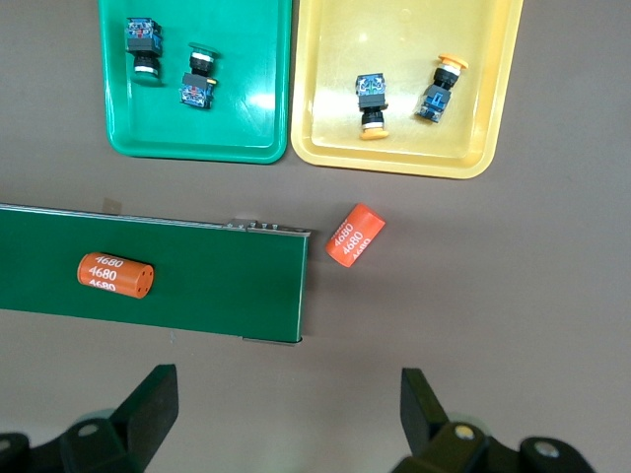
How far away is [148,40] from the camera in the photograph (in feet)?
1.595

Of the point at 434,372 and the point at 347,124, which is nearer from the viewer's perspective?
the point at 347,124

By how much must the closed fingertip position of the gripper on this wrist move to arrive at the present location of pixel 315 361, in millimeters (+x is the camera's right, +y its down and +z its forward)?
(7, 135, 441)

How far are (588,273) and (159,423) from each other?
59.8cm

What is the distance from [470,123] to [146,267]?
47.2 centimetres

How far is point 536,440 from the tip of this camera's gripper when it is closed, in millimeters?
94

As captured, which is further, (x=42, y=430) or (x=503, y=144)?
(x=42, y=430)

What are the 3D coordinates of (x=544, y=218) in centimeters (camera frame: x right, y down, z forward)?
(31.5, -2.8, 52.6)

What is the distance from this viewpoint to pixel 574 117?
495mm

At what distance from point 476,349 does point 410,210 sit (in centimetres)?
23.9

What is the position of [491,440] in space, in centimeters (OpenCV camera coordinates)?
(4.8, 5.6, 10.5)

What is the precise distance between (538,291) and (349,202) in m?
0.304

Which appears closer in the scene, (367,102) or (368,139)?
(367,102)

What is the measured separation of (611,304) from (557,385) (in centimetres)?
14.7

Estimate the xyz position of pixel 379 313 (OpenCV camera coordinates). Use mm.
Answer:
(92, 115, 578)

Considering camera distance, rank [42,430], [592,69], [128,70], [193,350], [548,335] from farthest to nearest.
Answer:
[42,430]
[193,350]
[548,335]
[128,70]
[592,69]

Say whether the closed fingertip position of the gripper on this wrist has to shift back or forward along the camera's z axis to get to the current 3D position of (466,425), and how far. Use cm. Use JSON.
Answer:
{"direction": "back", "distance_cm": 5.6}

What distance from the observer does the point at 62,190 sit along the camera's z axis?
577 mm

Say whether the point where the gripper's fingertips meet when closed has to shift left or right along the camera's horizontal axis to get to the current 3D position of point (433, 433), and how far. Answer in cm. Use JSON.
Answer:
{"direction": "right", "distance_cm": 4.5}

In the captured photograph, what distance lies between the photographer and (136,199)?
1.872ft

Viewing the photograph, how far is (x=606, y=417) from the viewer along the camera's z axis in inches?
22.99

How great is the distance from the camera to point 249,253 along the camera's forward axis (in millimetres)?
501

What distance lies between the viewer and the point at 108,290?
0.505 meters

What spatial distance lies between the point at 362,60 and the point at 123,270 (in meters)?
0.418

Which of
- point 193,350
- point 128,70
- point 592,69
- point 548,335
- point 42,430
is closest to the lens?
point 592,69

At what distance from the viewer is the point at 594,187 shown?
0.512 metres

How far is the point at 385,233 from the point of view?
21.68 inches
